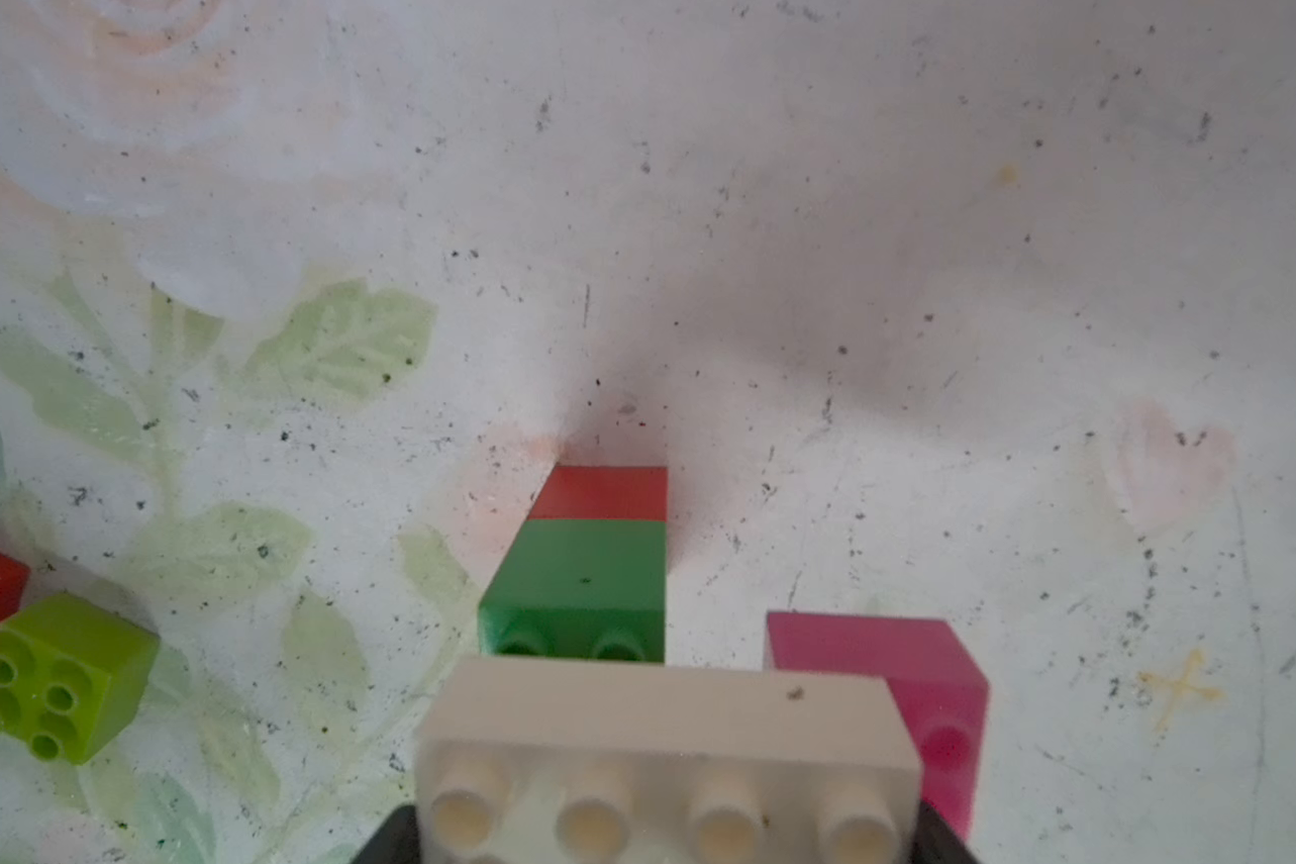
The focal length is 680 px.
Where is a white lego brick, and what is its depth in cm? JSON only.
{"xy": [664, 816], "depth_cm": 8.1}
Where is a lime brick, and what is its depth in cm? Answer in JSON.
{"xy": [65, 673], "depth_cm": 18.8}
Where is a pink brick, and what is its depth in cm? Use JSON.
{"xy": [933, 718], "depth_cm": 10.8}
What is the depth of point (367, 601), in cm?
20.1
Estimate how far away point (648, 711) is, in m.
0.09
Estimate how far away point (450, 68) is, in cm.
16.5
